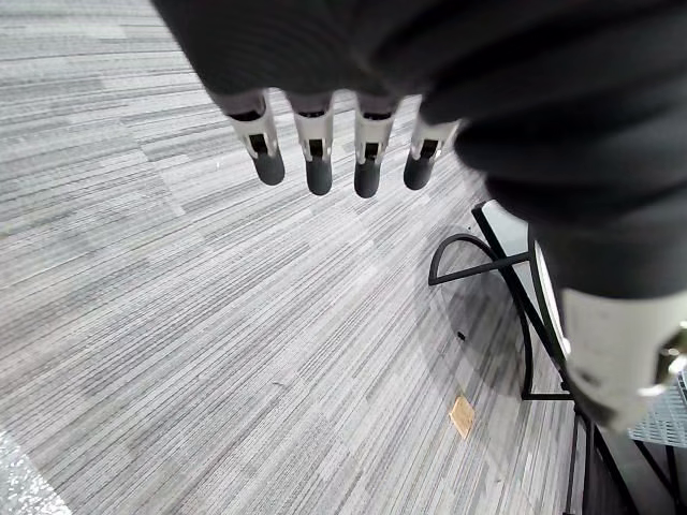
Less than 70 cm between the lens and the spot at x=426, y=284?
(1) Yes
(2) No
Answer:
(2) No
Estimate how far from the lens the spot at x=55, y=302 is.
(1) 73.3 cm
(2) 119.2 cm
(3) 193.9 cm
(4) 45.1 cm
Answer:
(4) 45.1 cm
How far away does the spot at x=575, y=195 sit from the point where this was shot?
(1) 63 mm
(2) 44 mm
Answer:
(1) 63 mm
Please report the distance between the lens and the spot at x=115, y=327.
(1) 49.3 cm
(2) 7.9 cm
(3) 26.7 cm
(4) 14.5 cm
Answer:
(1) 49.3 cm
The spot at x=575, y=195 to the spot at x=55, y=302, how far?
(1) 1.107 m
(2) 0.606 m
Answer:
(2) 0.606 m
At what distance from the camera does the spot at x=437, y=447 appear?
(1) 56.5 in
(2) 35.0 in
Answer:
(2) 35.0 in
